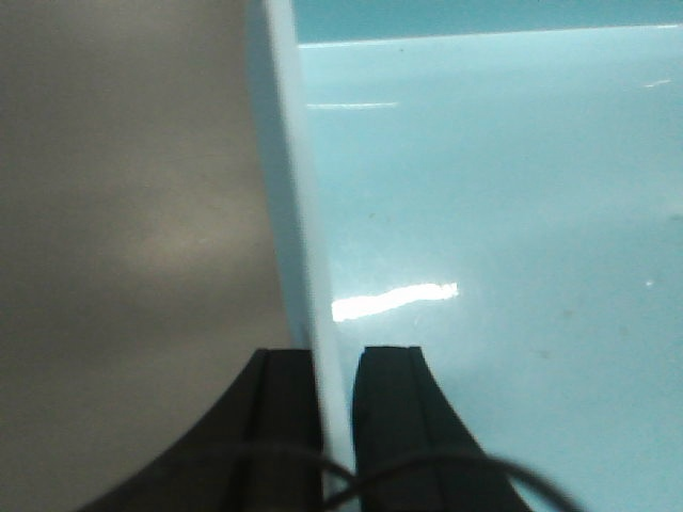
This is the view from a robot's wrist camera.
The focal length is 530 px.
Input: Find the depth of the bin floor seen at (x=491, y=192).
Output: Estimated at 0.199 m.
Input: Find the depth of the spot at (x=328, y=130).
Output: Estimated at 0.194 m.
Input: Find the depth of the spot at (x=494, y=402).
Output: Estimated at 0.181 m.
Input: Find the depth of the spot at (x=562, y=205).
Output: Estimated at 0.205 m.
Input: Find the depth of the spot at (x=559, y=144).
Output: Estimated at 0.211 m.
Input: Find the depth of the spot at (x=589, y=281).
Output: Estimated at 0.201 m.
